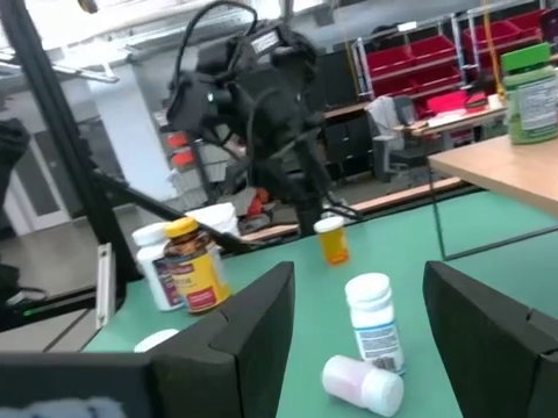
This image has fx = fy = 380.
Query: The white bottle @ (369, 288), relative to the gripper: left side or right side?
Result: Right.
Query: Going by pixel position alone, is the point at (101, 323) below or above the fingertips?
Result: Below.
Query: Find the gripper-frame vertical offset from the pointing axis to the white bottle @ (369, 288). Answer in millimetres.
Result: Down: 120 millimeters.
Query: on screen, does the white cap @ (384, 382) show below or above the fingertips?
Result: Below.
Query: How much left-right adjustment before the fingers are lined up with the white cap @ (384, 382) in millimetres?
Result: Right: 37 millimeters.
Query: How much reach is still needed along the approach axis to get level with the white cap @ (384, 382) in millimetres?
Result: Roughly 129 millimeters.
